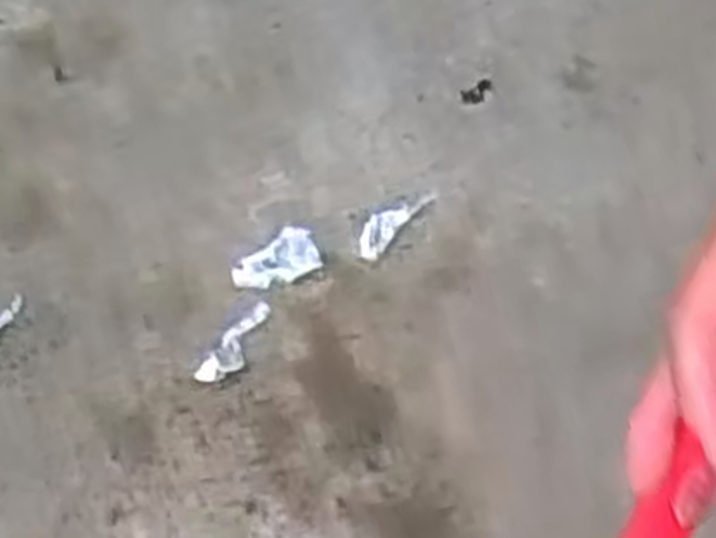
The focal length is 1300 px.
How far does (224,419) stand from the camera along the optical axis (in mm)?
1470

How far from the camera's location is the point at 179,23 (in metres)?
1.834

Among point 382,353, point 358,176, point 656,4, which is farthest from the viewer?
point 656,4

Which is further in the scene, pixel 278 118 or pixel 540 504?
pixel 278 118

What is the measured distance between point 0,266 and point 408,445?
1.762 feet

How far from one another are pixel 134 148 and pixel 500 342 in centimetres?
53.9

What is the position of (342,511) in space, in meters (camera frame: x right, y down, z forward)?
(-0.018, 0.262, 1.410)

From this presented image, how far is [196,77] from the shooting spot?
1.778m

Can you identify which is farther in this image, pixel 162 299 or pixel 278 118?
pixel 278 118

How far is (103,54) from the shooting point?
180.4 centimetres

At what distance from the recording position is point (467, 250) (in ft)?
5.359

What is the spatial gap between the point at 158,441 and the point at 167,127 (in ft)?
1.543

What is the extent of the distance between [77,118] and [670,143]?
79.9cm

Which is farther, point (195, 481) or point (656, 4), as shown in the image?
point (656, 4)

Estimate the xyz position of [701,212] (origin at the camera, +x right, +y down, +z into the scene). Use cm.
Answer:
(44.0, -7.3, 170.1)

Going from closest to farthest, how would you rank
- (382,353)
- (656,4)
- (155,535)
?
(155,535) → (382,353) → (656,4)

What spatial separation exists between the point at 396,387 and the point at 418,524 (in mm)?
172

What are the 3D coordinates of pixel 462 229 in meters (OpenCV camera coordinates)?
(0.131, -0.050, 1.657)

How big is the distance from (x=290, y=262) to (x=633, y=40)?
64.0cm

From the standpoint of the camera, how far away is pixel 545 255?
1.634 m

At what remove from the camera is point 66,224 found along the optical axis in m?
1.590

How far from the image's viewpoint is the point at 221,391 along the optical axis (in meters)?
1.484

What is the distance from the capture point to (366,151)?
68.38 inches
